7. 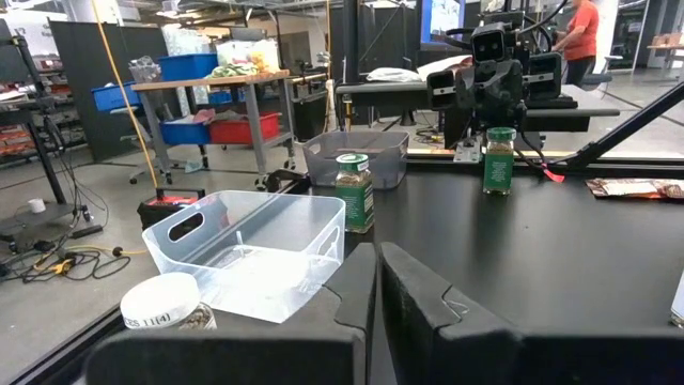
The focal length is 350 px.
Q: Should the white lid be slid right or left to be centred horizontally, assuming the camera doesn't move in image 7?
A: Right
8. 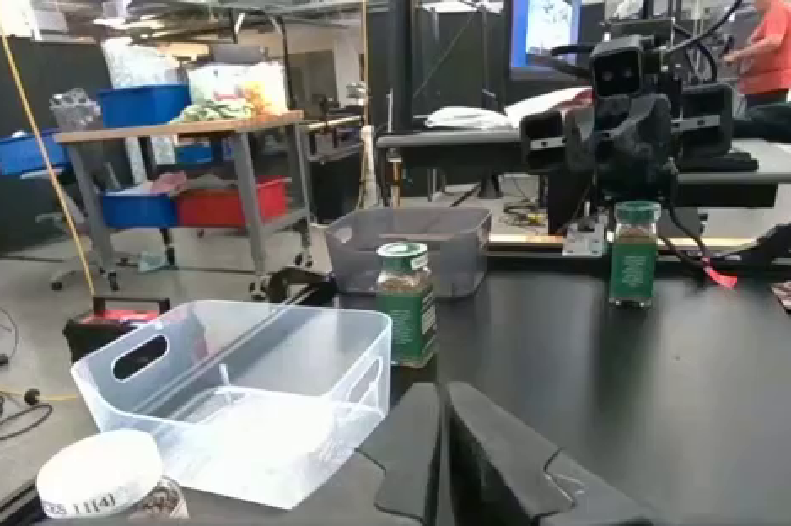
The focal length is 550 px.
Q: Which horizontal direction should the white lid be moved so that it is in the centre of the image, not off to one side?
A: Right
